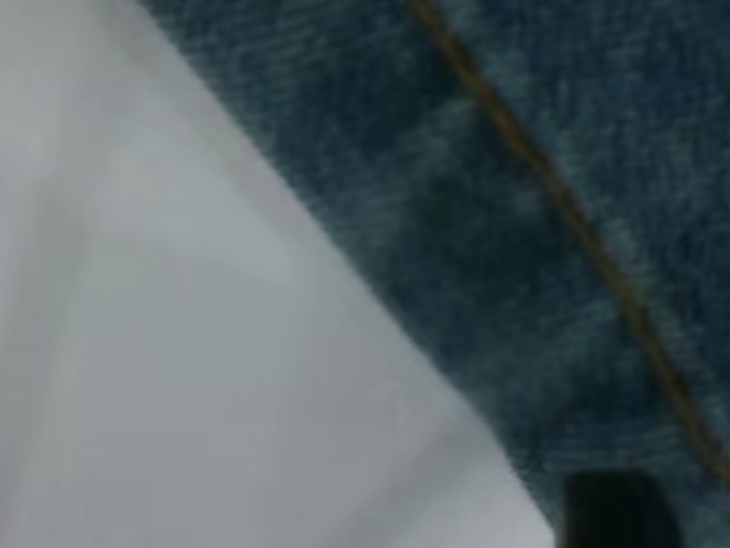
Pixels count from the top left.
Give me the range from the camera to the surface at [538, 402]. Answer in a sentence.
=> Seen from the camera, the surface at [538, 402] lies at a depth of 14.2 cm.
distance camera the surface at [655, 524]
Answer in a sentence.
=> The z-distance from the camera to the surface at [655, 524] is 11.5 cm.
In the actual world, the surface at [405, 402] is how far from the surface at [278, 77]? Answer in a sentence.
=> distance from the surface at [405, 402] to the surface at [278, 77] is roughly 4.1 cm
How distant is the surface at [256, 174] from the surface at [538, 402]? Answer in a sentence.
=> Between the surface at [538, 402] and the surface at [256, 174], the distance is 3.1 cm.
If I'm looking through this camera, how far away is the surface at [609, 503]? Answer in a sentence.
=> The camera is separated from the surface at [609, 503] by 11.9 cm.
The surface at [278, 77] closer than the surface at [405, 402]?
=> Yes
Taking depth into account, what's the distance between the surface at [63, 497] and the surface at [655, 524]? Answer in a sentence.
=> Measured point to point, the surface at [63, 497] and the surface at [655, 524] are 6.2 cm apart.
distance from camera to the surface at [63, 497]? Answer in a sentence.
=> Along the camera's viewing axis, the surface at [63, 497] is 15.5 cm out.
